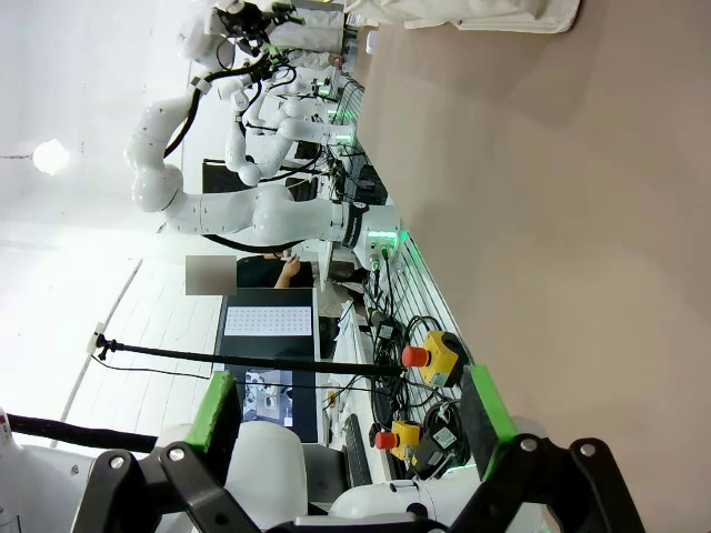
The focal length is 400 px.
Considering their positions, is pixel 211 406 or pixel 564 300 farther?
pixel 564 300

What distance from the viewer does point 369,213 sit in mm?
1096

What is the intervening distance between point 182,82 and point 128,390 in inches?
137.23

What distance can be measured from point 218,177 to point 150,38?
2727mm

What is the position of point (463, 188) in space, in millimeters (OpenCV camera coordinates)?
(126, -100, 452)

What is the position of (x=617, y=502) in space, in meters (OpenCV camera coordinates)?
(0.067, 0.059, 0.076)

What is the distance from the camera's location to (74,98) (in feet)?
12.154

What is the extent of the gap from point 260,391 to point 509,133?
3.674 feet

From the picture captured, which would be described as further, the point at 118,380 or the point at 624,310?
the point at 118,380

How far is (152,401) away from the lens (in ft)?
9.176

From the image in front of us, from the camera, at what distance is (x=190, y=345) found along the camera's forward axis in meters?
3.374

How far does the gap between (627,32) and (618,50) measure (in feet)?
0.054

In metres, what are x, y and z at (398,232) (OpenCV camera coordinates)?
(0.113, -0.111, 1.076)

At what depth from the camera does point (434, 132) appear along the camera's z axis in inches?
21.79

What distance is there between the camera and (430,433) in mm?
678

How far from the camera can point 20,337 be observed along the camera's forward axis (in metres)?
2.702

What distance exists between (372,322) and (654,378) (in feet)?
3.197

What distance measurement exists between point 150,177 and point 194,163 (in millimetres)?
4111

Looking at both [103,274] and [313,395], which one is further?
[103,274]

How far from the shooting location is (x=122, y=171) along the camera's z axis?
436.9cm

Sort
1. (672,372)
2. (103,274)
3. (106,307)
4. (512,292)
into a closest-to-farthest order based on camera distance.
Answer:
(672,372), (512,292), (106,307), (103,274)

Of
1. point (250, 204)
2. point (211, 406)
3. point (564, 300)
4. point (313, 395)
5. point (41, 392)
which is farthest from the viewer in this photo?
point (41, 392)

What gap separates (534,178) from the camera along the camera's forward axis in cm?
31.9
